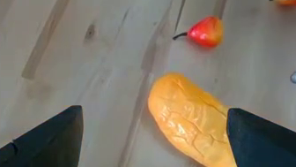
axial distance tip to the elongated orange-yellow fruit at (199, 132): 9.7 cm
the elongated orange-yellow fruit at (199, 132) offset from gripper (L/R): 4.4 cm to the right
